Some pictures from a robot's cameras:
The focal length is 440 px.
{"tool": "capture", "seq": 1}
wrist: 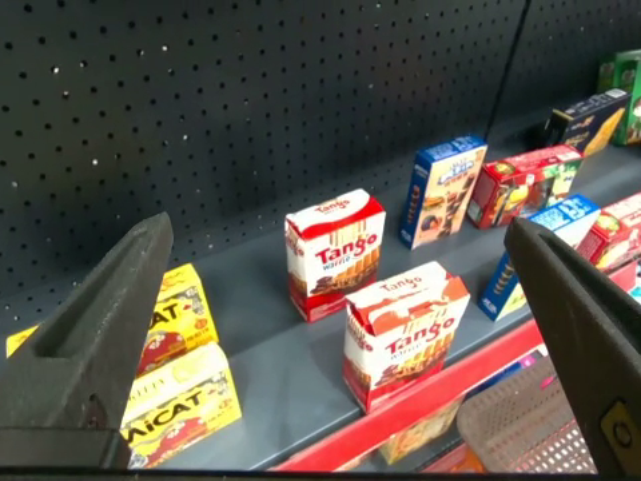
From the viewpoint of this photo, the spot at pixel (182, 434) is 38.9 cm away.
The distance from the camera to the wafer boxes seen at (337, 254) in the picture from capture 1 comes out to 44.8 cm.
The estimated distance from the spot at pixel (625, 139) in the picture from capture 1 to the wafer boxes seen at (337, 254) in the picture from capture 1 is 62.2 cm.
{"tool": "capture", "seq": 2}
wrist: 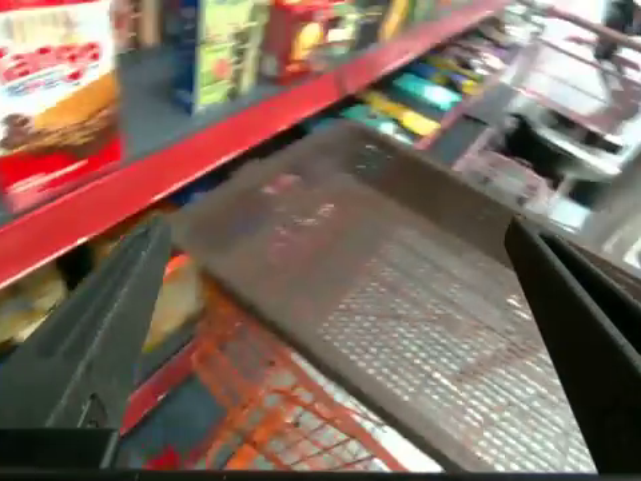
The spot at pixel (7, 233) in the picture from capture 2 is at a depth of 30.7 cm.
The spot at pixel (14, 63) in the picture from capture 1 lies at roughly 34.8 cm from the camera.
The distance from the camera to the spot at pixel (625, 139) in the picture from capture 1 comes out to 75.2 cm.
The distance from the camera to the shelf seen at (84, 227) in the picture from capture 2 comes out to 35.4 cm.
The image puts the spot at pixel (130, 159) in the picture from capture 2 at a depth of 37.3 cm.
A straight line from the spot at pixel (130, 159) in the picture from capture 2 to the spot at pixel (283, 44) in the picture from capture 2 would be 22.8 cm long.
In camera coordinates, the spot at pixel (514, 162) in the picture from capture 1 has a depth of 58.7 cm.
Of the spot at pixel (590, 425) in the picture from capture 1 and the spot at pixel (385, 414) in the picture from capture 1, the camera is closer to the spot at pixel (590, 425) in the picture from capture 1.
